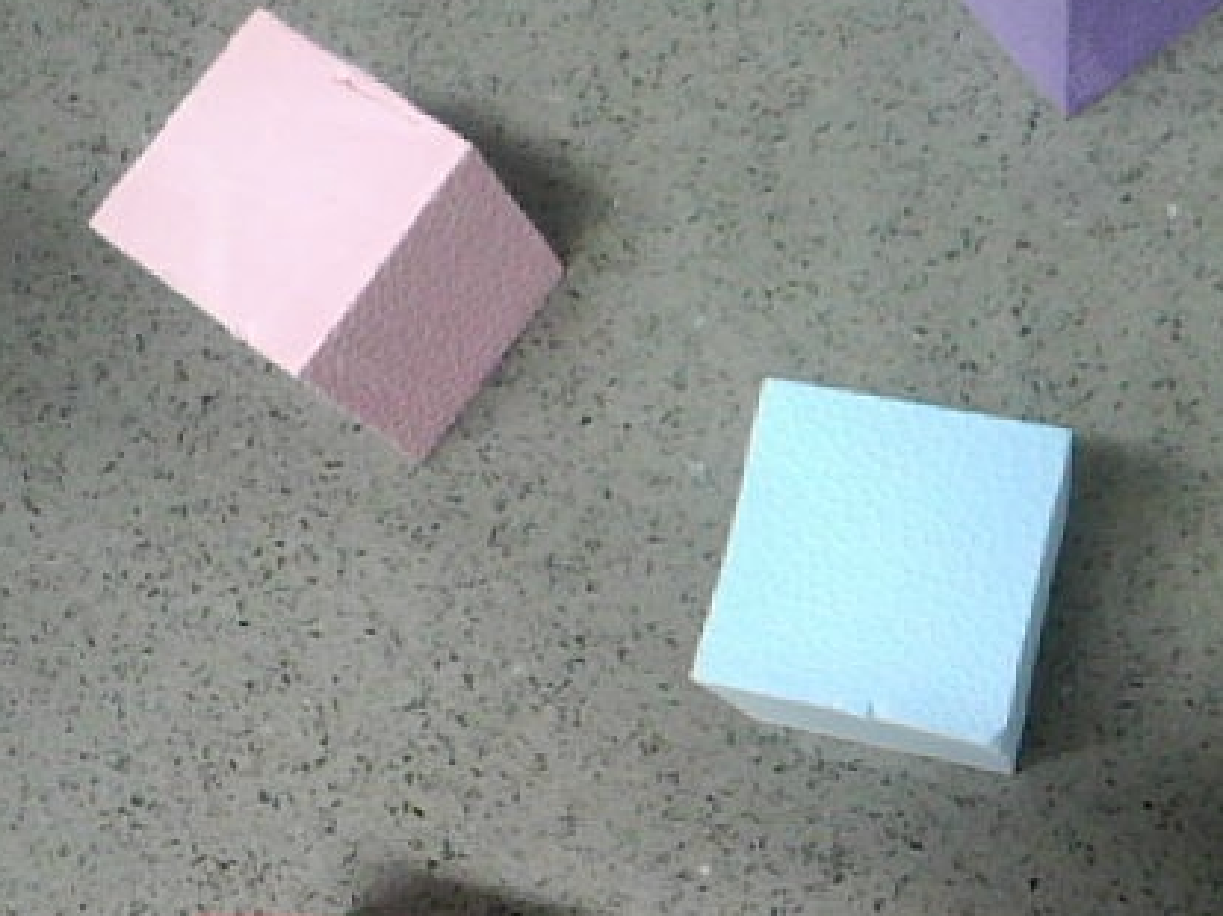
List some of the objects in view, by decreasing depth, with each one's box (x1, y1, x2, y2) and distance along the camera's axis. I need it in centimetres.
- pink cube: [92, 12, 564, 458], 29.7 cm
- light blue cube: [694, 381, 1072, 771], 26.3 cm

